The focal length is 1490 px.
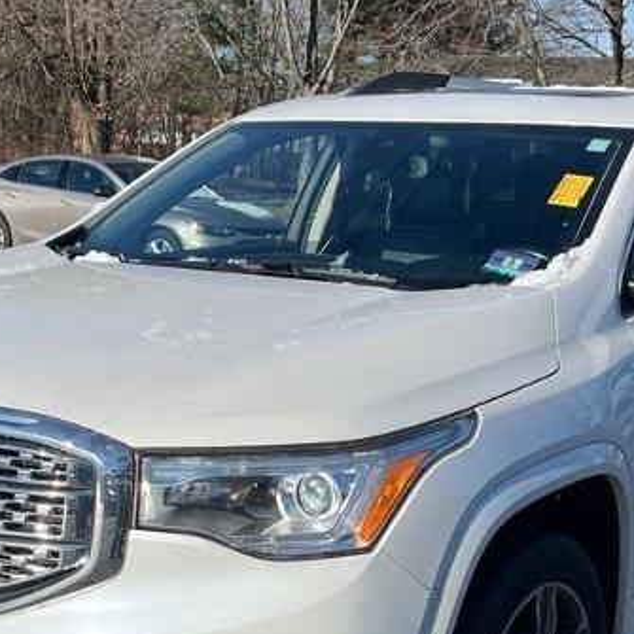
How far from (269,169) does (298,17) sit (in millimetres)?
20069

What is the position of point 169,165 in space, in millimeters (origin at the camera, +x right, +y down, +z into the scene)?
(-492, -501, 5033)

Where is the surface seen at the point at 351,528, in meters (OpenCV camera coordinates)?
(0.06, 0.40, 2.79)

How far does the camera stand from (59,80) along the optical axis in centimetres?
3213

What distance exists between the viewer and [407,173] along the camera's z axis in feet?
14.3

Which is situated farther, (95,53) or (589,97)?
(95,53)

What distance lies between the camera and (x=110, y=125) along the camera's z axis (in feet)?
104

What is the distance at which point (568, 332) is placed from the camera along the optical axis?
11.6ft

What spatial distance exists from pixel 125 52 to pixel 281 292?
88.5ft

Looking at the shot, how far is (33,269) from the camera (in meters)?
4.14

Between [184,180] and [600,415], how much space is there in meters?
1.83

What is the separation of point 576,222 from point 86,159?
17.0 metres

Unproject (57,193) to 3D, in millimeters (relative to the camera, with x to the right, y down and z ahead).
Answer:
(-3475, -1638, 20210)

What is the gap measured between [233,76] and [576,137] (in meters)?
25.0

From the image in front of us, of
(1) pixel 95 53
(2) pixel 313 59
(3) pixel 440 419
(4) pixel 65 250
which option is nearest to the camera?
(3) pixel 440 419

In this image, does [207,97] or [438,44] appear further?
[207,97]

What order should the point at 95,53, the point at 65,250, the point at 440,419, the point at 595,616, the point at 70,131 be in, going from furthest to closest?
the point at 70,131 → the point at 95,53 → the point at 65,250 → the point at 595,616 → the point at 440,419

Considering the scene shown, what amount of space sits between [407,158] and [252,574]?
1.96 metres

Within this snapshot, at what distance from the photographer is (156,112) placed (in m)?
32.7

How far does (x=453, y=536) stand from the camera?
292 cm

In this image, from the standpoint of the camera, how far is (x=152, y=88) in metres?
30.8

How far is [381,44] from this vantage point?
24.7 meters
